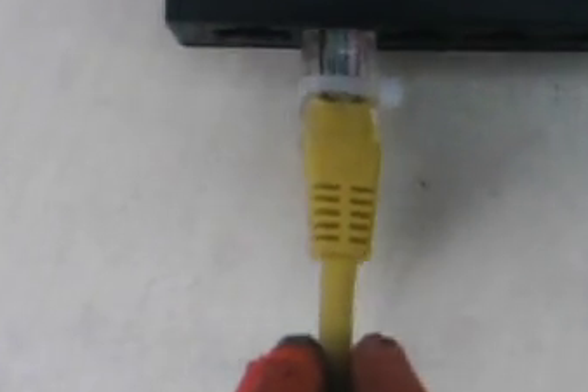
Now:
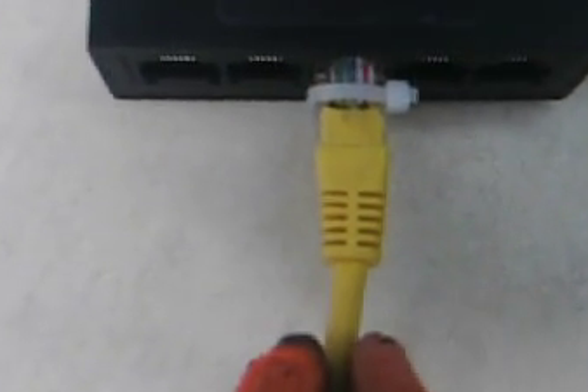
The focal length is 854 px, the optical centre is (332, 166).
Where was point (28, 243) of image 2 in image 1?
[76, 250]
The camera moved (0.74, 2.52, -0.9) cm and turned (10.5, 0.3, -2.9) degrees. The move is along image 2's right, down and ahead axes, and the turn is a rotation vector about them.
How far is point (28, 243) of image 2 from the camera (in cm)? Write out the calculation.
Match in image 1: (76, 250)
Lens distortion: small
With the camera's turn undone = (76, 250) rotated by (-10.5, -0.3, 2.9) degrees = (54, 399)
Disparity in y = 399 - 243 = 156 px
Pixels from centre = 399 - 166 = 233 px
Depth = (focal length * move down - pixels from centre * move ahead) / disparity = (854 * 2.52 - 233 * (-0.9)) / 156 = (2152.08 - (-209.7)) / 156 = 2361.78 / 156 = 15.1 cm
